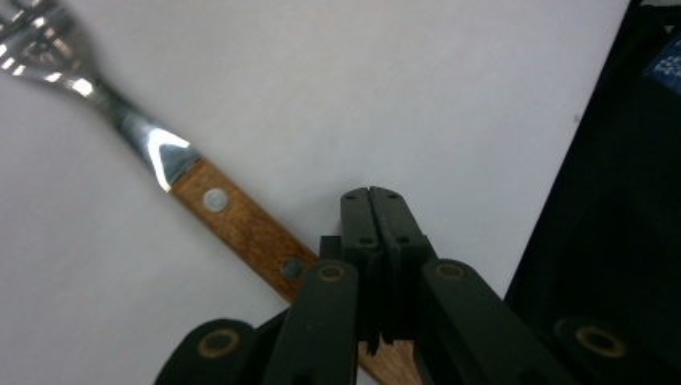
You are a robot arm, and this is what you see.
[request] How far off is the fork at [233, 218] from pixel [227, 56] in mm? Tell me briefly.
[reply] Just about 51 millimetres.
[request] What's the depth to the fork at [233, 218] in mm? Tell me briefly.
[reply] I'd say 101 millimetres.
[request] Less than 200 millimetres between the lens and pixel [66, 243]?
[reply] yep
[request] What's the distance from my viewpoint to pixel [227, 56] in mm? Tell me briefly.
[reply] The camera is 109 millimetres from pixel [227, 56].
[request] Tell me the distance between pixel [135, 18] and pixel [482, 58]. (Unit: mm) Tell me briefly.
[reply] Looks like 118 millimetres.
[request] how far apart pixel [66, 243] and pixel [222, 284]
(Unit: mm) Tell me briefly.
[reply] Roughly 43 millimetres.
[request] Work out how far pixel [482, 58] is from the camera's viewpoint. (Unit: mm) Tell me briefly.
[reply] The camera is 131 millimetres from pixel [482, 58].
